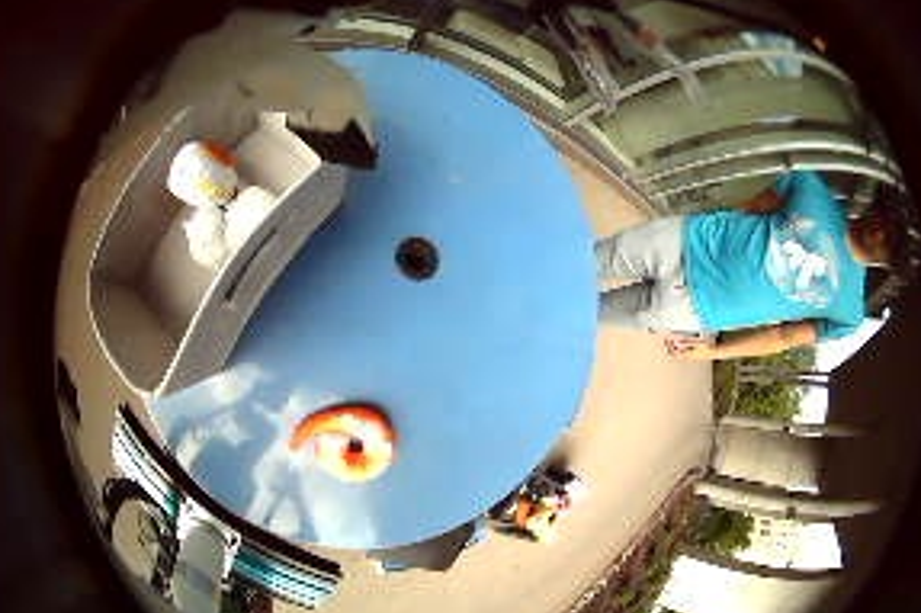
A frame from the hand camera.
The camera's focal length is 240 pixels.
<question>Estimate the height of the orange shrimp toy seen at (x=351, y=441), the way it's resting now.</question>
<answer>I'd say 4.4 cm.</answer>
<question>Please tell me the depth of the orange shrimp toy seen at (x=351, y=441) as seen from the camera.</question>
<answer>Roughly 31.1 cm from the viewpoint.</answer>
